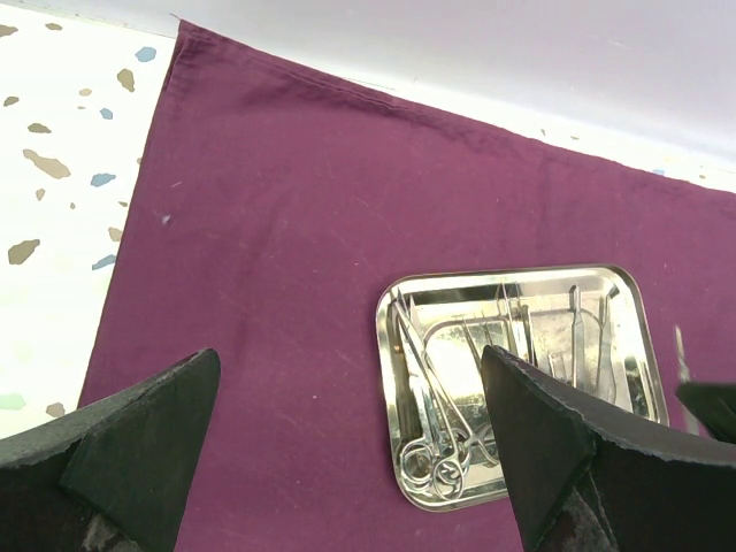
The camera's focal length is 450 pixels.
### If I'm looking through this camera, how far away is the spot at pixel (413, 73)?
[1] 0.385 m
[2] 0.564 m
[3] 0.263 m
1

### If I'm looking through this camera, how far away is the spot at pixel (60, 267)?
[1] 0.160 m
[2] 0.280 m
2

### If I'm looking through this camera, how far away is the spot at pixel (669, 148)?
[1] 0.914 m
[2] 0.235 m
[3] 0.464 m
3

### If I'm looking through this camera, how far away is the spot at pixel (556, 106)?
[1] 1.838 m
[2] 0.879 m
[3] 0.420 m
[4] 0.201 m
3

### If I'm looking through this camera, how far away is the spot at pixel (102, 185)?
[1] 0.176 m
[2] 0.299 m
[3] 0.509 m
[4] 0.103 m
2

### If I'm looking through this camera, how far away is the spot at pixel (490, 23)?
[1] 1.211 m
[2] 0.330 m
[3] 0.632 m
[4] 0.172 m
2

